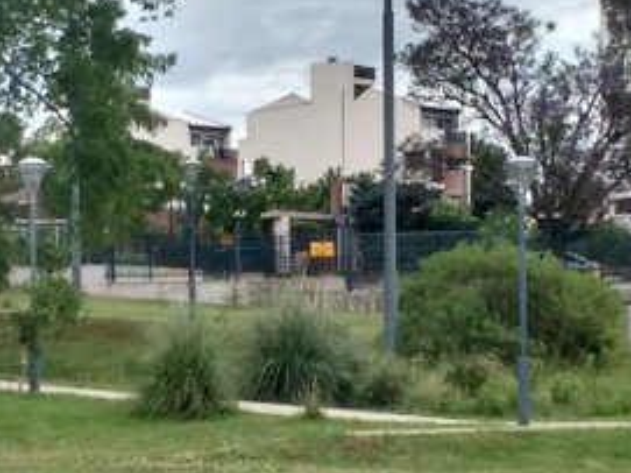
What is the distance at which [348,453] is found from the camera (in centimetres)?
2475

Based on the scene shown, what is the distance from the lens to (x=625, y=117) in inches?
3025

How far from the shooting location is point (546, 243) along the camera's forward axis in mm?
63402

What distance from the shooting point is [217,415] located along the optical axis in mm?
28604

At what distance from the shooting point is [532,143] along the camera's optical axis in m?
77.9

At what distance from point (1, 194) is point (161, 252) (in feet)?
105

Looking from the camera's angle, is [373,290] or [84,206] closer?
[84,206]

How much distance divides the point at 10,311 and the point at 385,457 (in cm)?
1143

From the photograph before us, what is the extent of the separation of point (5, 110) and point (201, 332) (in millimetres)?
13044

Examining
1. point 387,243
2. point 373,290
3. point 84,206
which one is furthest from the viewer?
point 373,290

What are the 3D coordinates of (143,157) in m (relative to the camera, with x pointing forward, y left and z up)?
(42.95, 3.80, 1.75)

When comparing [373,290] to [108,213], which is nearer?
[108,213]

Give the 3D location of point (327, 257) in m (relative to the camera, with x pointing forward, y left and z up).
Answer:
(67.20, -0.40, -0.73)

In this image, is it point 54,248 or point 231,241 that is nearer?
point 54,248

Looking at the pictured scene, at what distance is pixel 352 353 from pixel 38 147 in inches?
740

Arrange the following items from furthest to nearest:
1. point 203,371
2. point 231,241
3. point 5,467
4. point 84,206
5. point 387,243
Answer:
1. point 231,241
2. point 84,206
3. point 387,243
4. point 203,371
5. point 5,467

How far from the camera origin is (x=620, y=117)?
7697 centimetres

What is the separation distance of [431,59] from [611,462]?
54246mm

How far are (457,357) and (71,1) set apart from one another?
11.6 m

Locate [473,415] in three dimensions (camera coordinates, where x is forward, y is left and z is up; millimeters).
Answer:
(30605, -2498, -2828)

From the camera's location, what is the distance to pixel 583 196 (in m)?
77.9

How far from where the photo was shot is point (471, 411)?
30997 mm

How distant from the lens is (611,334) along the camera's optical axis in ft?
121
